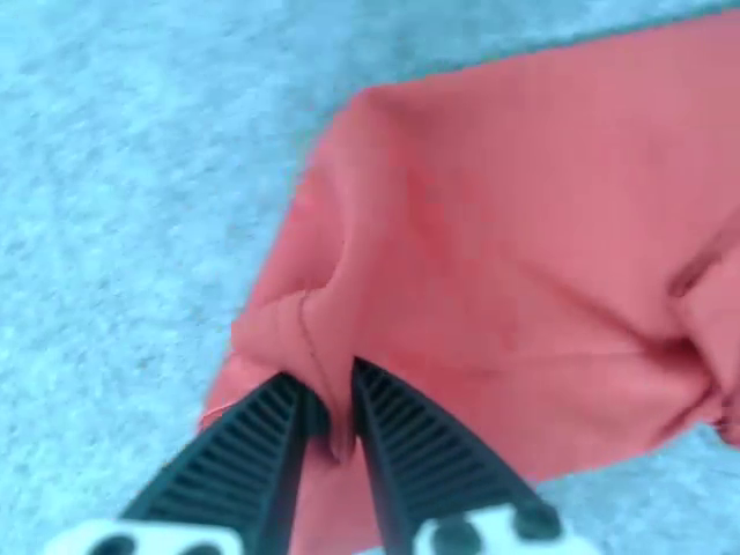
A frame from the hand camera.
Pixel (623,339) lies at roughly 6.8 in from the camera.
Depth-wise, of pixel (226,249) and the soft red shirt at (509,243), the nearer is the soft red shirt at (509,243).
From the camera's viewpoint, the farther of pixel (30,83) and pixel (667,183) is pixel (30,83).
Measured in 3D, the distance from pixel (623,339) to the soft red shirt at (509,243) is 1.9 in.
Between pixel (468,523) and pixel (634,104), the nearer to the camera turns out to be pixel (468,523).
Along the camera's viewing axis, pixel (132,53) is 7.6 in out.
